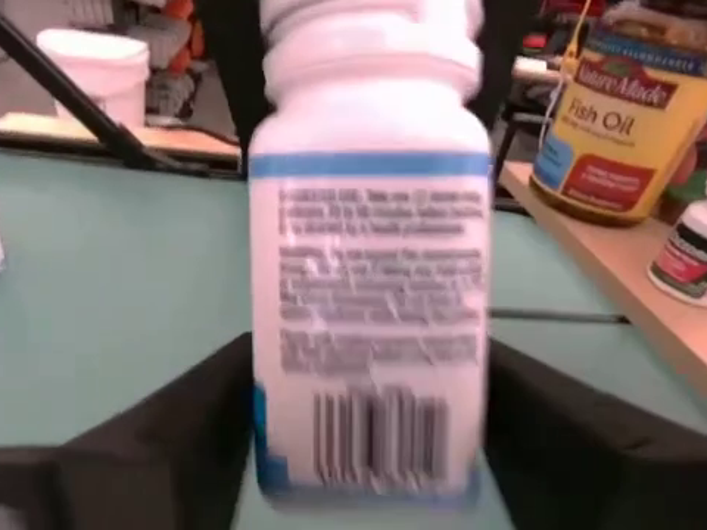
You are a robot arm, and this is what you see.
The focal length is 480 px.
Prompt: From this vantage point, how far off is the point at (442,426)?
Response: 71 mm

Prompt: Estimate the camera's range to the point at (149,30).
Response: 2348 mm

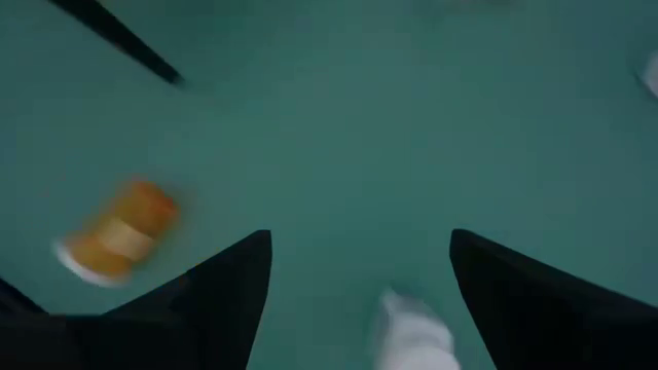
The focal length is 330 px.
Prompt: From this vantage point, how far off is the point at (224,194)?
Response: 257 mm

Prompt: Estimate the camera's range to the orange bottle at pixel (118,231).
Response: 226 mm

